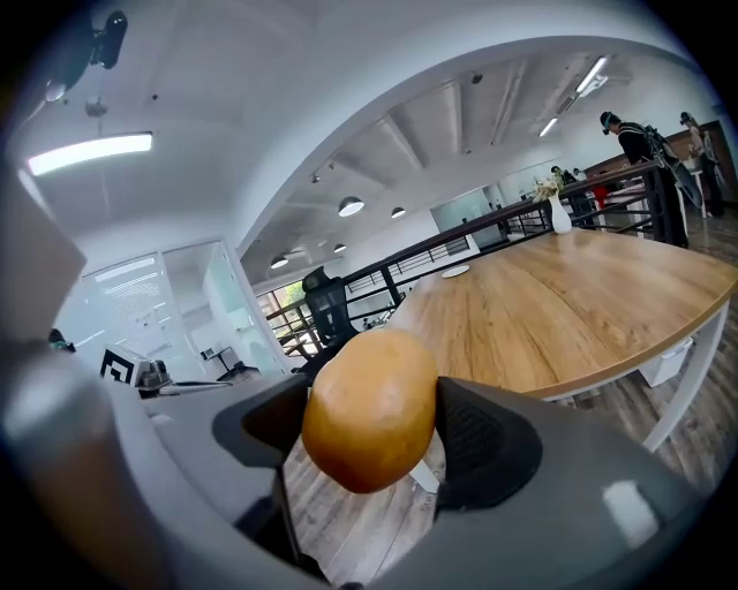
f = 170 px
| real distance point 239,282 to point 420,410 | 9.4 ft |
| farther from viewpoint point 307,197 vs the food at 369,410 | Point 307,197 |
| point 431,146 depth from viewpoint | 13.5 ft |
| camera distance point 340,211 minus point 239,282 | 2.9 ft |
| point-to-point distance the food at 369,410–point 315,252 | 21.1 ft |
| point 420,410 or point 272,252 farther away | Point 272,252 |
